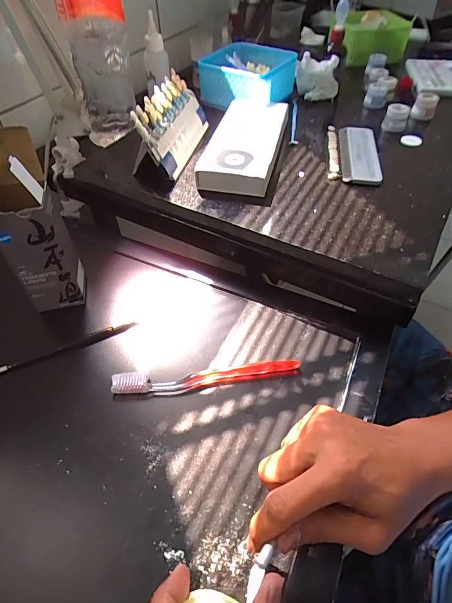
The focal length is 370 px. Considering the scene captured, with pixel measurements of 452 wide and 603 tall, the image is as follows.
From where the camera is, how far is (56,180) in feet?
1.713

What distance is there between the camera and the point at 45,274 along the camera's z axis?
395 mm

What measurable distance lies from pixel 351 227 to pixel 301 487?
0.284 meters

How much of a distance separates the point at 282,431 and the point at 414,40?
950mm

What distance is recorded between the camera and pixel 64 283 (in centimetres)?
41.0

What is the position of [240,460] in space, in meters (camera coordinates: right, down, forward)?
(0.013, 0.142, 0.327)

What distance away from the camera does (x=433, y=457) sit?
277 millimetres

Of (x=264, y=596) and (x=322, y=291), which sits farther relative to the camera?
(x=322, y=291)

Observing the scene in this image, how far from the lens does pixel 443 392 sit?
19.93 inches

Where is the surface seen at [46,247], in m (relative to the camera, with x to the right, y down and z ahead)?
(-0.182, -0.054, 0.370)

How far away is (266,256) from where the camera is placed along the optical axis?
42.6 cm

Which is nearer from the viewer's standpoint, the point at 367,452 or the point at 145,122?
the point at 367,452

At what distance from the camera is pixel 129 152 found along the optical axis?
59.0 centimetres

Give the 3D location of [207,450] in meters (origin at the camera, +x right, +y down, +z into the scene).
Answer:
(-0.017, 0.134, 0.330)

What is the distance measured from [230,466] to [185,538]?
2.55 inches

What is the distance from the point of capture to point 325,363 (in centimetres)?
38.8

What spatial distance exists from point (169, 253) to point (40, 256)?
166 mm

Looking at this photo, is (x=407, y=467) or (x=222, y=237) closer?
(x=407, y=467)

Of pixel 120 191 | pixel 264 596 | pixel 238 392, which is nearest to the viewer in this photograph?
pixel 264 596

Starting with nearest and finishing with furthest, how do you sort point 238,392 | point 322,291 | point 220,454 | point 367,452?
1. point 367,452
2. point 220,454
3. point 238,392
4. point 322,291

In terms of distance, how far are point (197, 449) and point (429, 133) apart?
1.974 feet

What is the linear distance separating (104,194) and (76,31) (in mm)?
201

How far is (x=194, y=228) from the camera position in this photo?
0.459 m
